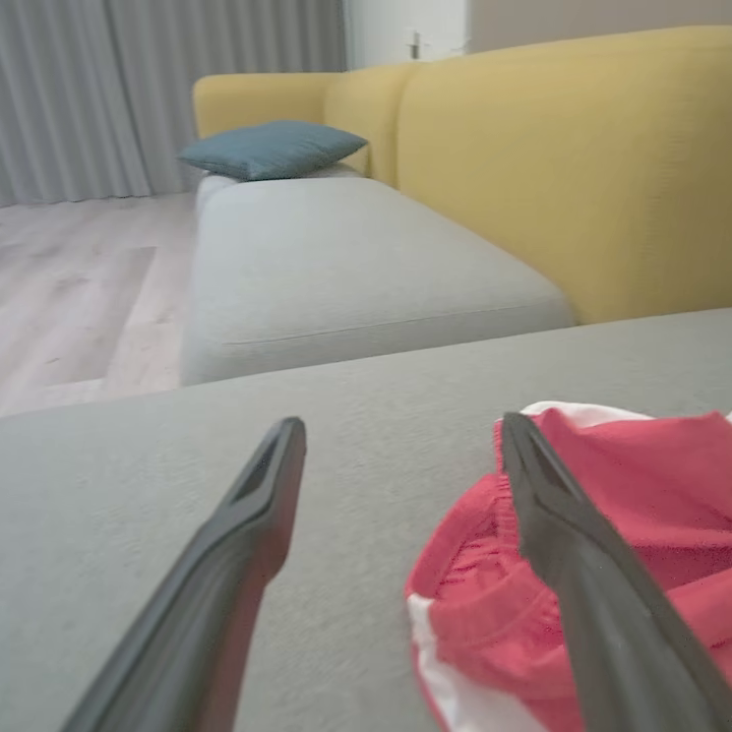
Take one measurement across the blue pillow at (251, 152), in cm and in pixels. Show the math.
Real span ≈ 62.9 cm
Opposite edges: (183, 160), (365, 140)
Span in the image = √((365 − 183)² + (160 − 140)²) = 183 px
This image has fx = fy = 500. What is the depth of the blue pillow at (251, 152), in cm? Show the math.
Depth = focal length × real span / span in the image = 500 × 62.9 / 183 = 171.9 cm
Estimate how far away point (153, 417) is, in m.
0.399
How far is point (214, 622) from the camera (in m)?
0.063
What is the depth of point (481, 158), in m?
1.027
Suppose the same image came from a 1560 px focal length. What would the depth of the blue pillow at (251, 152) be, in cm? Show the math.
Depth = focal length × real span / span in the image = 1560 × 62.9 / 183 = 536.2 cm
